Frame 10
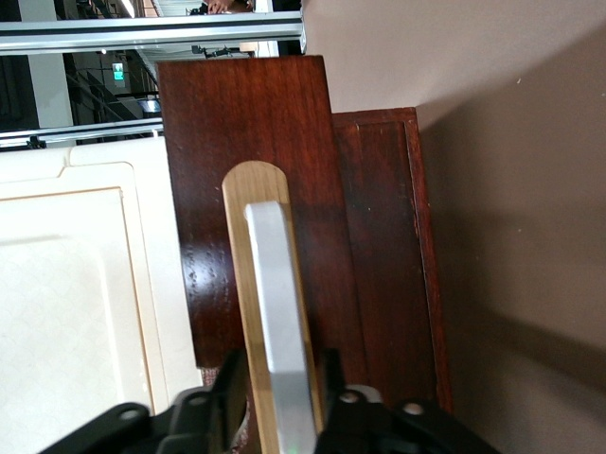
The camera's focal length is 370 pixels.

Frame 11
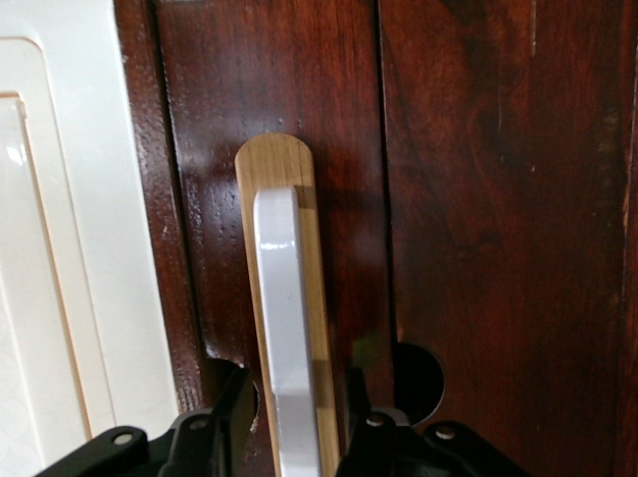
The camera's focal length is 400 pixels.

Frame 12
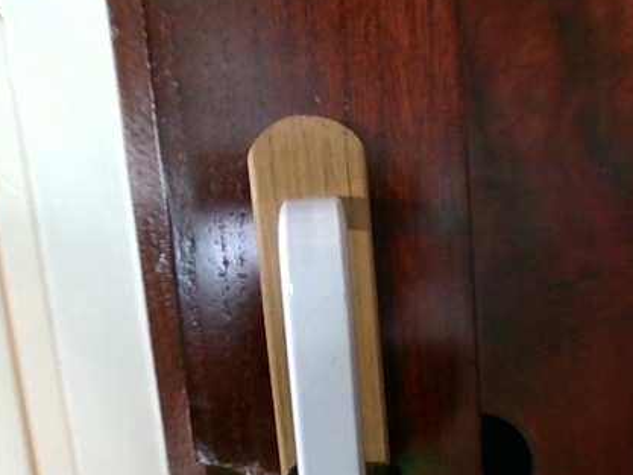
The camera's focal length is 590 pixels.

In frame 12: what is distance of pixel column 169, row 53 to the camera Around 15.8 cm.
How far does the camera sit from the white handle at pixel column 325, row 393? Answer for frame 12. Around 12.8 cm.
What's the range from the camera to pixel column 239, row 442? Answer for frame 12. Around 16.7 cm.
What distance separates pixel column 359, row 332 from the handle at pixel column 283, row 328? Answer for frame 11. Around 4.7 cm.
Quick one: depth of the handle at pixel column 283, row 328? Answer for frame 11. Around 13.1 cm.
